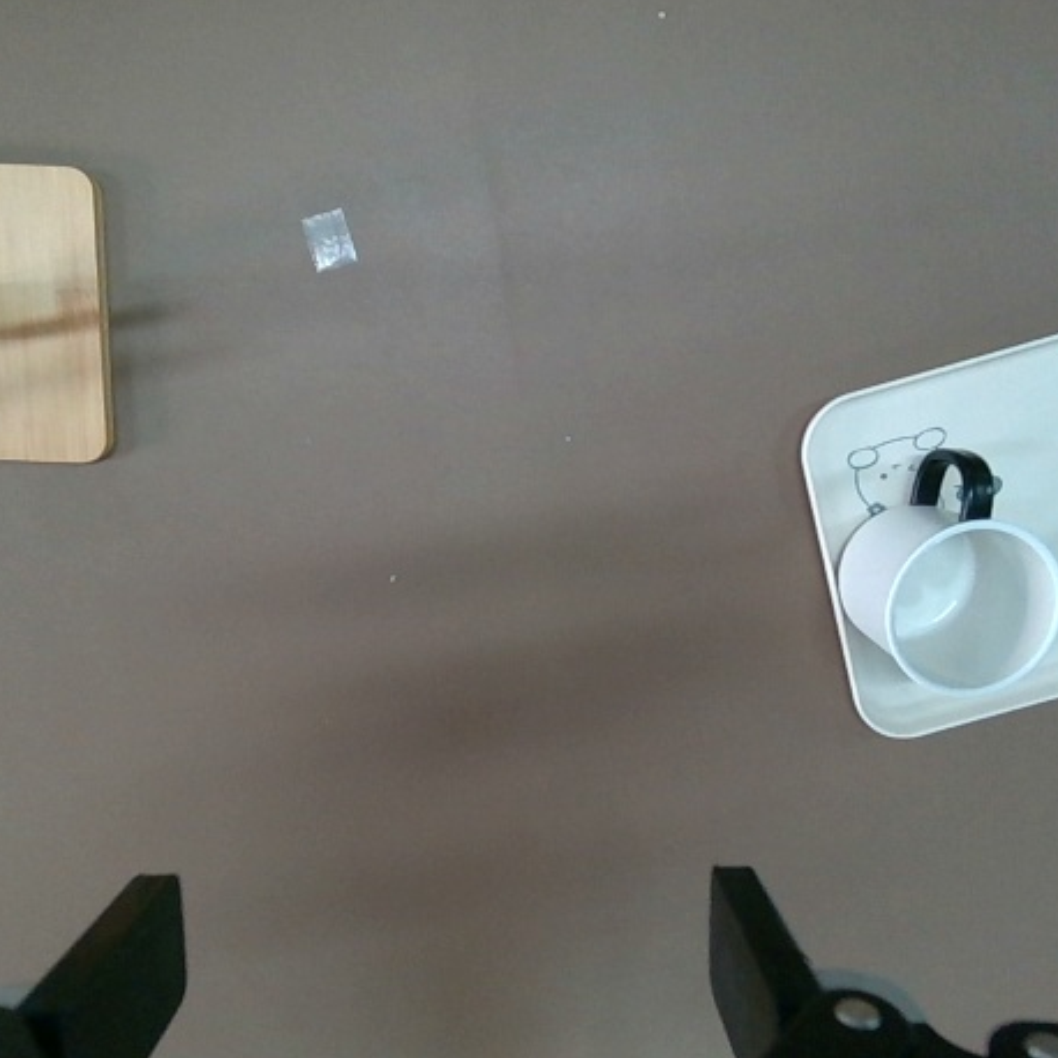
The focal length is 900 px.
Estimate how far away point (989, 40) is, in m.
0.480
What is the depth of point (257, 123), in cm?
48.0
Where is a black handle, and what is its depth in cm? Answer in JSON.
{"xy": [975, 507], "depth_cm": 45.8}
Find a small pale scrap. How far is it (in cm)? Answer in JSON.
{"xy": [329, 236], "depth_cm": 49.3}
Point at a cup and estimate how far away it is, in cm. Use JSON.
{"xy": [955, 594], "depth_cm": 54.2}
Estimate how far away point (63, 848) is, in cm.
56.3
